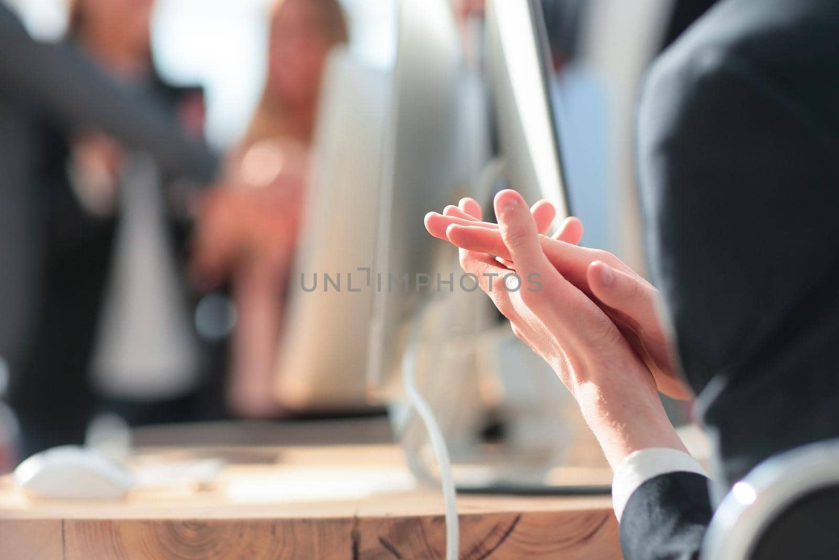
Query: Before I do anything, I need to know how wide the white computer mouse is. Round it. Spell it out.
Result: five centimetres
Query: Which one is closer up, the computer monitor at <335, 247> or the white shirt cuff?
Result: the white shirt cuff
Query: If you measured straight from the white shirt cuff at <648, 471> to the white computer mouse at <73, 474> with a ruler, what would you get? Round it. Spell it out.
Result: fifty-six centimetres
